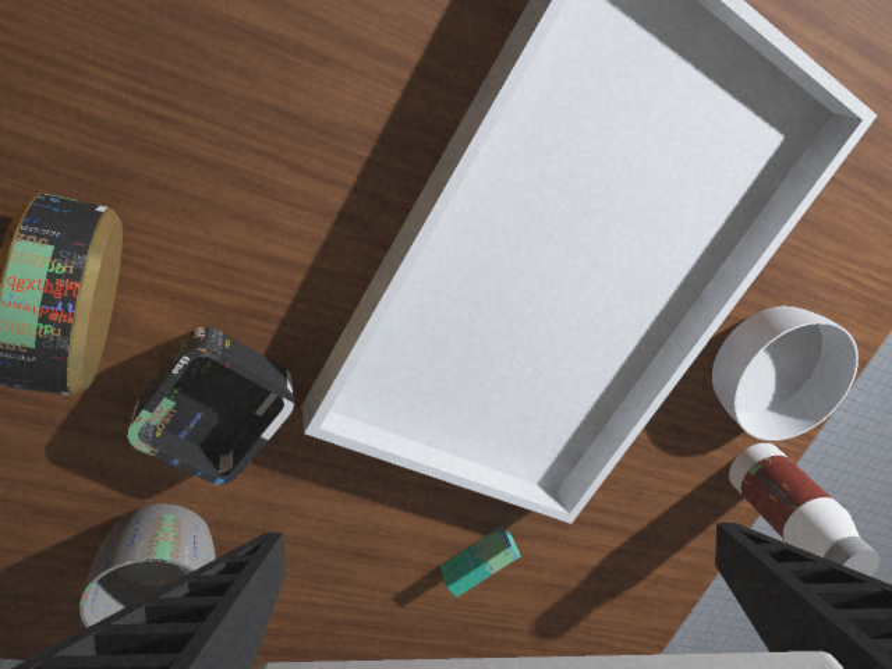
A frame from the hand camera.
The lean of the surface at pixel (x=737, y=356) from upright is 4 deg.
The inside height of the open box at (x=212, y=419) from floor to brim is 20 millimeters.
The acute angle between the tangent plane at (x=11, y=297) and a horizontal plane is 22 deg.
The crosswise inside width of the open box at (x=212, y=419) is 55 millimeters.
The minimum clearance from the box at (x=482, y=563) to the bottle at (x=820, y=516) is 171 millimeters.
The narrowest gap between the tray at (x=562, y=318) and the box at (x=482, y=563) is 36 millimeters.
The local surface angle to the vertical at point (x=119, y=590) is 8 deg.
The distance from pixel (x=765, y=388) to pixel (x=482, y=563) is 231 millimeters.
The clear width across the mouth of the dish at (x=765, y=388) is 86 millimeters.
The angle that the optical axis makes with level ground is 60 deg.
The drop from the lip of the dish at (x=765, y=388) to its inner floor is 28 millimeters.
